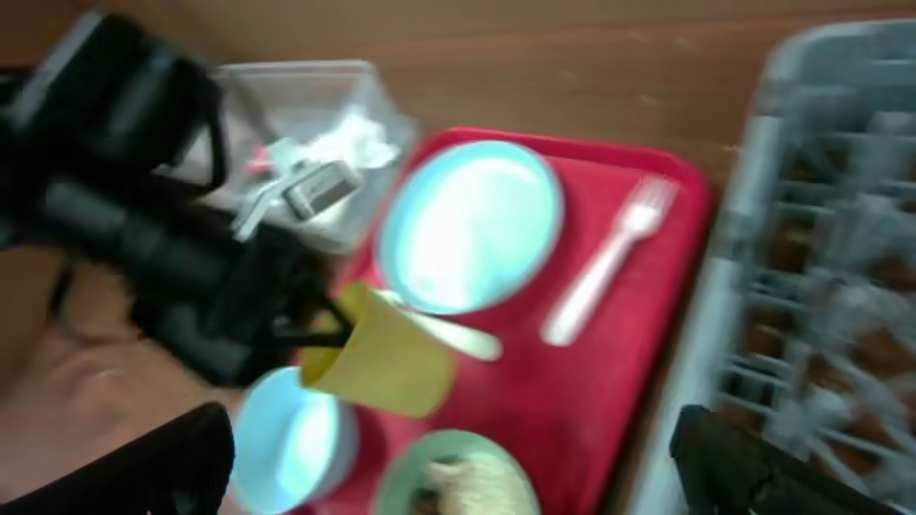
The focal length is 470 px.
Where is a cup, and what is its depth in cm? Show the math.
Location: (390, 372)
Endpoints: (353, 401), (411, 319)
Span in pixels = √((411 - 353)² + (401 - 319)²) = 100 px
Physical span ≈ 6.6 cm
Depth = focal length · physical span / span in pixels = 470 · 6.6 / 100 = 31.0 cm
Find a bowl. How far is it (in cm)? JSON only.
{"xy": [294, 424], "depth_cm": 43.6}
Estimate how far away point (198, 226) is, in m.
0.260
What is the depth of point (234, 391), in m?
0.493
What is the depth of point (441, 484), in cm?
33.7
